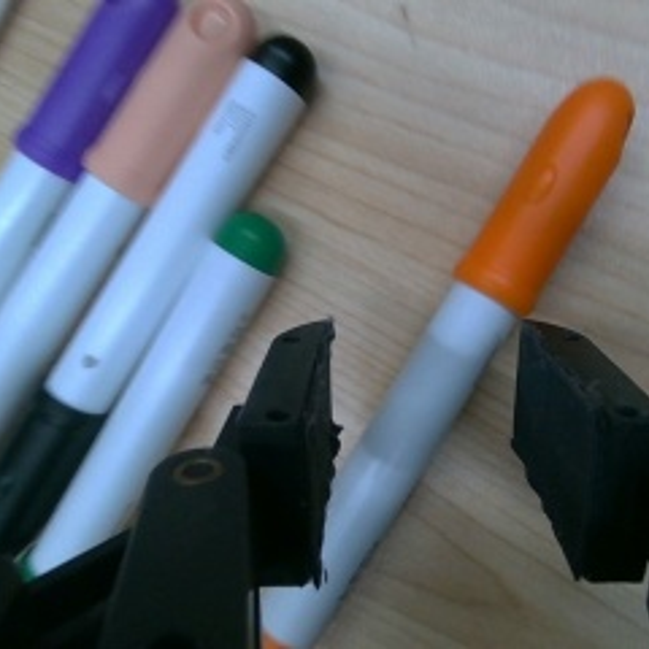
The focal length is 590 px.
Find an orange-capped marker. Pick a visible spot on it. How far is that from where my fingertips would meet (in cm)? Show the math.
Where the fingertips would meet: at (421, 358), depth ≈ 11.2 cm
Orange-capped marker: at (509, 263), depth ≈ 11.2 cm
Forward = object depth - fingertip depth = 11.2 - 11.2 = 0.0 cm
Right of the fingertips ≈ 1.7 cm
Down from the fingertips ≈ -1.8 cm
Total distance = √(forward² + right² + down²) = √(0.0² + 1.7² + (-1.8)²) = 2.5 cm
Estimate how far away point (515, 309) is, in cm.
11.4
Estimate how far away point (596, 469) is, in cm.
6.9
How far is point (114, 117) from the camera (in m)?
0.123
